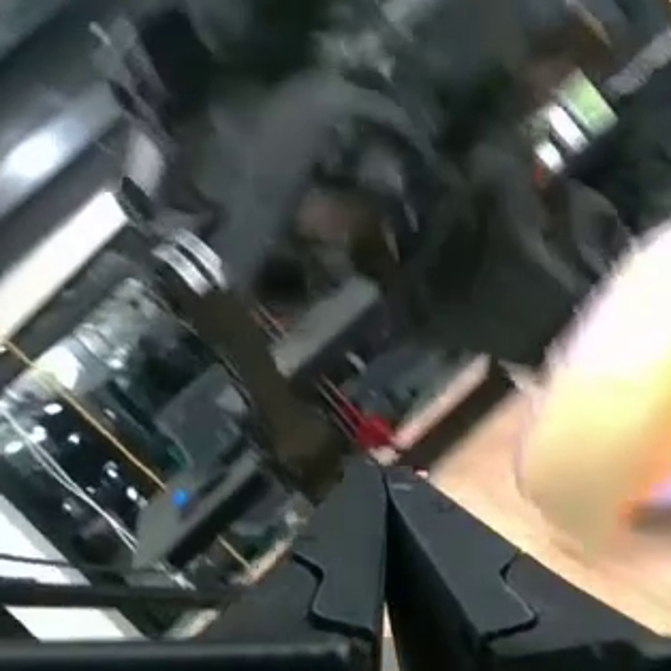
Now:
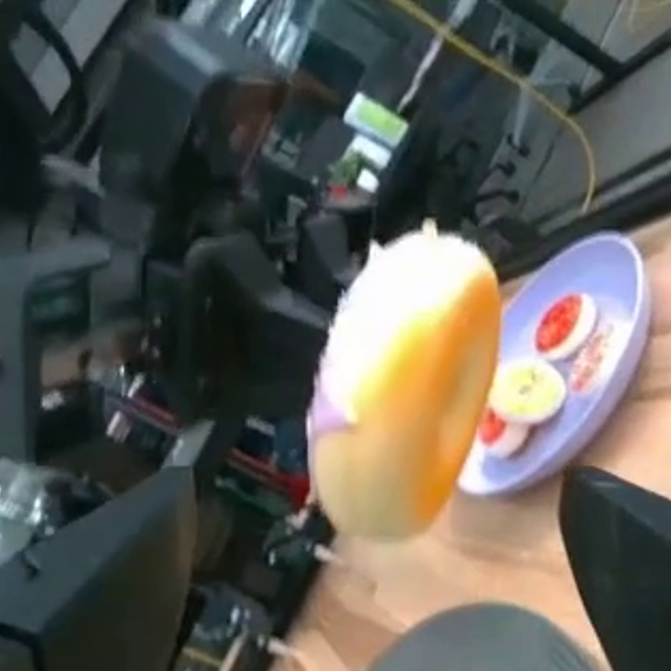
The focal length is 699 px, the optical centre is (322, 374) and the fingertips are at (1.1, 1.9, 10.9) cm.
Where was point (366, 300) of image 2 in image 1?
[658, 269]
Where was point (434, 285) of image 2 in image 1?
out of view
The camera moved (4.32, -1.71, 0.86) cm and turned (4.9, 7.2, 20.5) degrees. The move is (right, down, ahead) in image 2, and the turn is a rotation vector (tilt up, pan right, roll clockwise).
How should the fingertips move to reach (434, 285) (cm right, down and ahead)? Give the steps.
Same point in image 1: out of view, so can't triangulate
Depth by eye: about 16.3 cm
Right of the camera = (x - centre x) * depth / focal length = (434 - 322) * 16.3 / 699 = 2.6 cm
Down from the camera = (y - centre y) * depth / focal length = (285 - 374) * 16.3 / 699 = -2.1 cm
Offset = (right, down, depth) - fingertips = (2.6, -2.1, 16.3) - (1.1, 1.9, 10.9) = (1.5, -4.0, 5.4) cm
If I closed now, would that point be between the fingertips? no
